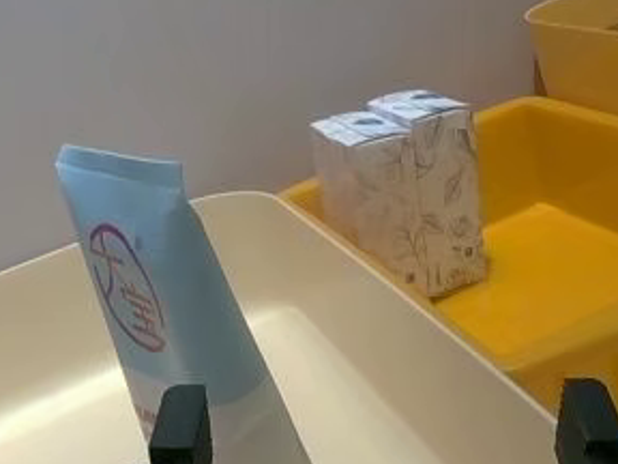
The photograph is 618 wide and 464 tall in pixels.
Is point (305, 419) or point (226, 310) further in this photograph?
point (305, 419)

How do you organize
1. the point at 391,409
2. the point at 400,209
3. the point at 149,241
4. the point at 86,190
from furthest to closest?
the point at 400,209 → the point at 391,409 → the point at 86,190 → the point at 149,241

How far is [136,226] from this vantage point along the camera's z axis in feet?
0.69

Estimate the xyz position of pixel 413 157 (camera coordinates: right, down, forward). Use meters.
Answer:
(0.052, -0.037, 0.420)

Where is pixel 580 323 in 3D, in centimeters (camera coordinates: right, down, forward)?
(9.0, 3.0, 27.6)

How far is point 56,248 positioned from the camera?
46.9cm

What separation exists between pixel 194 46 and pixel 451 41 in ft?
0.52

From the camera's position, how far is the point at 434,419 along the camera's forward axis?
1.029ft

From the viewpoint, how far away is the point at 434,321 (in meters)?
0.29

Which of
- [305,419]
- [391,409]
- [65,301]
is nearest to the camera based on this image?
[391,409]

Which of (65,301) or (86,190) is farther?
(65,301)

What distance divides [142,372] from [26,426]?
0.25 metres

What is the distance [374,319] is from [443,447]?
62mm

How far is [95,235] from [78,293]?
0.816 feet

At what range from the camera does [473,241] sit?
0.45 metres

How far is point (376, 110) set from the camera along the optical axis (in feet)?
1.50

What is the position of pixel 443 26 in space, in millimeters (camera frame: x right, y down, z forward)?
(81, -123, 509)

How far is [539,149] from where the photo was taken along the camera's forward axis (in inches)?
20.15

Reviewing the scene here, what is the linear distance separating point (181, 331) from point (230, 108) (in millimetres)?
282

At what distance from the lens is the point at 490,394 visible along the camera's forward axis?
10.10 inches

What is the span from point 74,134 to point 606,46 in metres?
0.28

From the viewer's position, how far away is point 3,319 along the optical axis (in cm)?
45.9

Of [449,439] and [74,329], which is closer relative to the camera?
[449,439]
